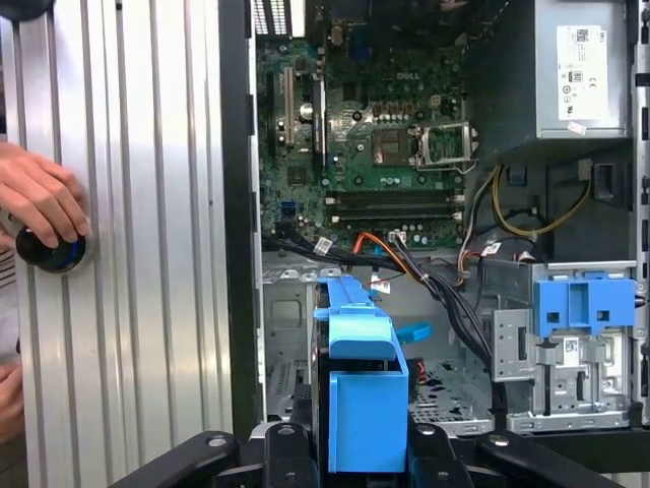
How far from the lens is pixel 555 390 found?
0.339 m

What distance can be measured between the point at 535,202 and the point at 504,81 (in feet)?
0.560

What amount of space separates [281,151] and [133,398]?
34.7 cm

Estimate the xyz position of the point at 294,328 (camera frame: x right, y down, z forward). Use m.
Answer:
(-0.034, 0.097, 0.487)

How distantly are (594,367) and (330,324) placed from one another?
0.329 meters

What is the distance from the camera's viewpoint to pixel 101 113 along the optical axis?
0.477m

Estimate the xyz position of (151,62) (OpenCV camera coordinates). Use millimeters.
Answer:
(-204, -223, 478)

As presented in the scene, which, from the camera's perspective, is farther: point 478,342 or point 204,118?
point 204,118

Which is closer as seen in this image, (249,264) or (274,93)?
(249,264)

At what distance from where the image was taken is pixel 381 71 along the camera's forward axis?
46.9 centimetres

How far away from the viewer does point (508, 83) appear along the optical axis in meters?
0.379

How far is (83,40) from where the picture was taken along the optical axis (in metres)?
0.475

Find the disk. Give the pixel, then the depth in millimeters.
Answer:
[366, 413], 105 millimeters

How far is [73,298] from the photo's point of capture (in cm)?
48.1

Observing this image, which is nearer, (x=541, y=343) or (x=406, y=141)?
(x=541, y=343)

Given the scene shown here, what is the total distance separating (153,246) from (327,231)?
21.0 centimetres

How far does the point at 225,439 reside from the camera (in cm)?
10.7

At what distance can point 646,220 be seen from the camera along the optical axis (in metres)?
0.332
